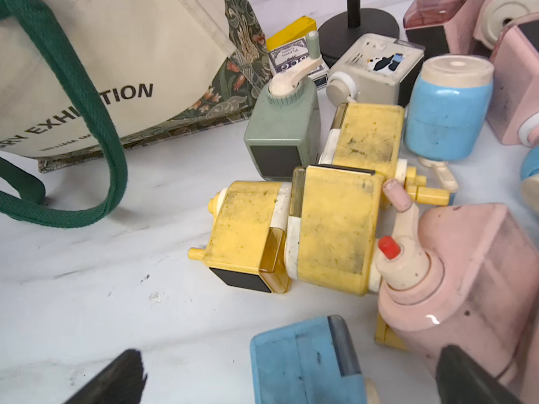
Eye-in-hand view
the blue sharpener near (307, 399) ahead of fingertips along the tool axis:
3.0 cm.
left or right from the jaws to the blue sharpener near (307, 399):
Right.
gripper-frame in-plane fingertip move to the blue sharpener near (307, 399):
Right by 1.0 cm and down by 6.3 cm.
